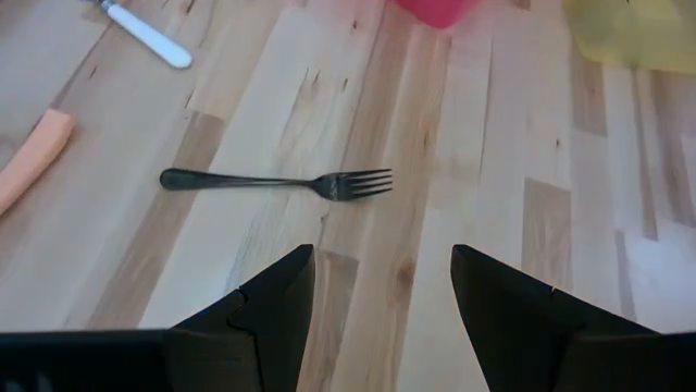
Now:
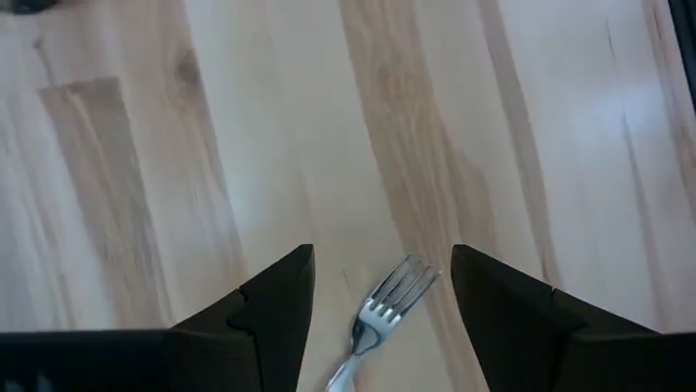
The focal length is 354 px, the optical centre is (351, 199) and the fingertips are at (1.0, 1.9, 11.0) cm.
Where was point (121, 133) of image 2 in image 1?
[344, 301]
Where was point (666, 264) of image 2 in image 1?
out of view
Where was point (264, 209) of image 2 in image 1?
out of view
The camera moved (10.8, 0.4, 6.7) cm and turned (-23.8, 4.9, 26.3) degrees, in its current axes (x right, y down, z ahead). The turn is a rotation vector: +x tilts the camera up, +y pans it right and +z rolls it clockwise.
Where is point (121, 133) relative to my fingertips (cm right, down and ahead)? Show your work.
Same point in image 1: (344, 301)
Lens distortion: small
Without the rotation = (344, 301) rotated by (23.8, -4.9, -26.3) degrees = (327, 156)
Parallax in x = 327 - 121 = 206 px
Pixels from centre = 327 - 351 = -24 px
Depth = (focal length * move right - pixels from centre * move ahead) / parallax = (354 * 10.8 - (-24) * 6.7) / 206 = (3823.2 - (-160.8)) / 206 = 3984 / 206 = 19.3 cm
Right of the camera: about -12.7 cm
Down from the camera: about -3.6 cm
From the fingertips = (right, down, depth) - fingertips = (-12.7, -3.6, 19.3) - (1.0, 1.9, 11.0) = (-13.7, -5.5, 8.3) cm
Would closing now pinch that exact spot? no
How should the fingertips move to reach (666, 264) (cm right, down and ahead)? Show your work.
Same point in image 1: out of view, so can't triangulate
Estimated depth: about 23.9 cm
Right of the camera: about 21.5 cm
Down from the camera: about 4.4 cm
From the fingertips = (right, down, depth) - fingertips = (21.5, 4.4, 23.9) - (1.0, 1.9, 11.0) = (20.5, 2.5, 12.9) cm
Would closing now pinch that exact spot? no
